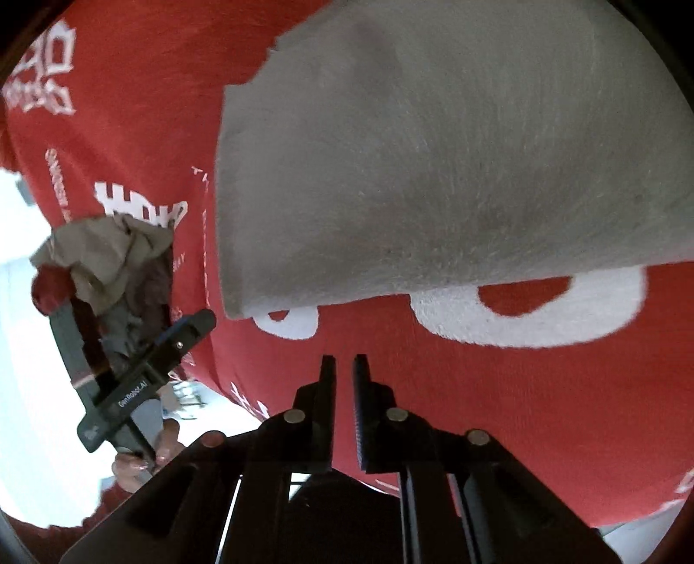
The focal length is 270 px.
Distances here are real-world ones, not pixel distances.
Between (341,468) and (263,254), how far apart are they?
23.2 centimetres

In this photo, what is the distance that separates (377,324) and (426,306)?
0.038 m

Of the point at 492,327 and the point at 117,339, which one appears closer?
the point at 492,327

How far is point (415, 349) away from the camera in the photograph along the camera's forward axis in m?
0.146

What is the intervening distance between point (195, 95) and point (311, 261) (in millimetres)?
294

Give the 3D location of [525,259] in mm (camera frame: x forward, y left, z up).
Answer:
(94, -79, 16)

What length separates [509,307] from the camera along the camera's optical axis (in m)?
0.103

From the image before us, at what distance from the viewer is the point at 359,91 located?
5.02 inches

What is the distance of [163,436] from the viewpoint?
0.173 m

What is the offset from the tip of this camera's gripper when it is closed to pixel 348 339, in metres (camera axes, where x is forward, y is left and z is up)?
(0.055, -0.005, 0.006)

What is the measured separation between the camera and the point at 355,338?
179 millimetres

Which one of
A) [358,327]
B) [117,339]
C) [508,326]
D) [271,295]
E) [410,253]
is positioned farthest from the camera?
[117,339]

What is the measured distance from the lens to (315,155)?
17.4 centimetres

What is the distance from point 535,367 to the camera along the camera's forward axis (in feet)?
0.320

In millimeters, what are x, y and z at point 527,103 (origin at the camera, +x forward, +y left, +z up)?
(76, -87, 89)

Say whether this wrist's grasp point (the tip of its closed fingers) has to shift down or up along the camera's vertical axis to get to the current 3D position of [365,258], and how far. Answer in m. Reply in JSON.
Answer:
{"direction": "up", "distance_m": 0.058}

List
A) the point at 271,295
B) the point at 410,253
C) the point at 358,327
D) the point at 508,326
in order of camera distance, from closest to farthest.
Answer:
the point at 508,326 → the point at 410,253 → the point at 358,327 → the point at 271,295

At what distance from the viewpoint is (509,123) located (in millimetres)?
85

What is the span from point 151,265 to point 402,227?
0.813 meters

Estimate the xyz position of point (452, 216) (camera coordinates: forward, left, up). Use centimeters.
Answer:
(11.6, -5.3, 3.8)

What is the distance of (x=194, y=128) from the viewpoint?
0.302 meters

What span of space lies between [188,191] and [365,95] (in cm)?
54.4

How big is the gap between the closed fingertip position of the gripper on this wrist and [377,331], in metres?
0.044

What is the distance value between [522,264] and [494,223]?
22 millimetres

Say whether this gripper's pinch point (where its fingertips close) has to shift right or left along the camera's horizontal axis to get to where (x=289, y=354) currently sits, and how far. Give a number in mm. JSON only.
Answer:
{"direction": "left", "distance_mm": 50}

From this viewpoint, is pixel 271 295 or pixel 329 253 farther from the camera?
pixel 271 295

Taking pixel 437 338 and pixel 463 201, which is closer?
pixel 463 201
